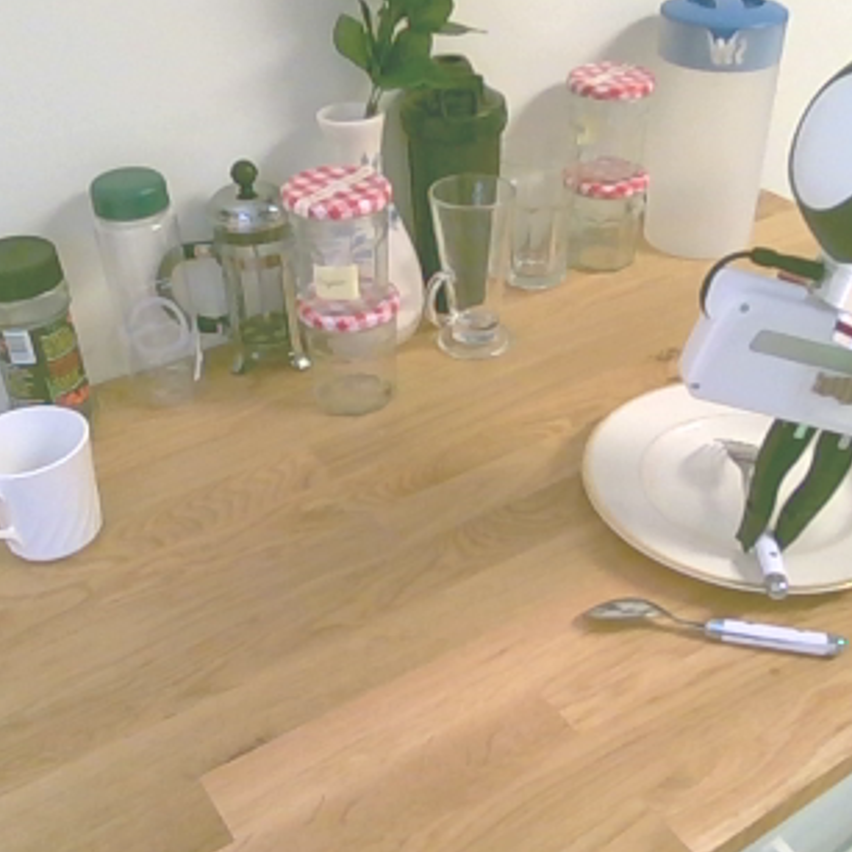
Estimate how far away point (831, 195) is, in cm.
49.3
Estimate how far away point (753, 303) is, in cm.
63.7
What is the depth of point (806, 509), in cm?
70.9
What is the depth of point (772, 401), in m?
0.665
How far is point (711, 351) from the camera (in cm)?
65.2
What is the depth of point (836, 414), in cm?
66.8
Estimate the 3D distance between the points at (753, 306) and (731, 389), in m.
0.054
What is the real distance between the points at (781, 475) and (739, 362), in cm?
9.0
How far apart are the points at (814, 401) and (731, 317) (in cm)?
7.8
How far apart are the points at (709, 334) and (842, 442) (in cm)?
11.8
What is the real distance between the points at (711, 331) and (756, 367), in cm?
3.7
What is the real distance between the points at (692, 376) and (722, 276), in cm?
6.2
